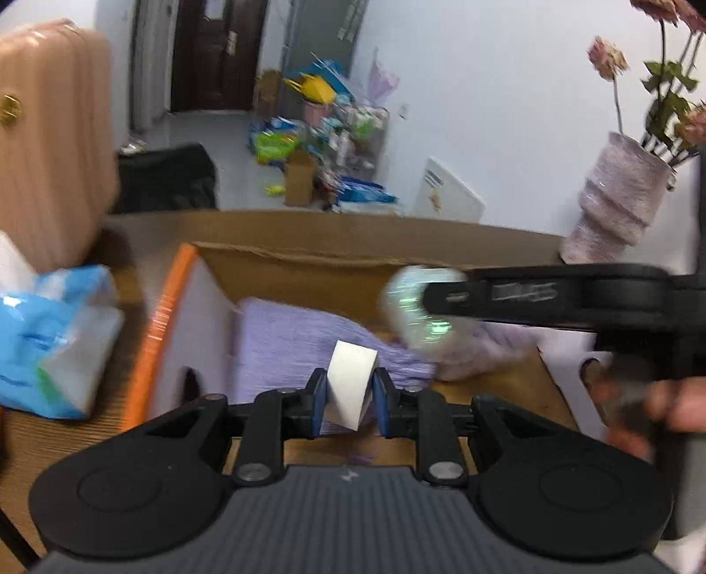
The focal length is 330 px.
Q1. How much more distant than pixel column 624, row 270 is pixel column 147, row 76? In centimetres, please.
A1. 221.8 cm

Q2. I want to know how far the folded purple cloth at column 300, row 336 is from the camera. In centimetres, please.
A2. 19.6 cm

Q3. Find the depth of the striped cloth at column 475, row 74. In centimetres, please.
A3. striped cloth not found

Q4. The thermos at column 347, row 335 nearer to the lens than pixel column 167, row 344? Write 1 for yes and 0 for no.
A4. not found

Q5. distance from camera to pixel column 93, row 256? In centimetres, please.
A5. 25.9 cm

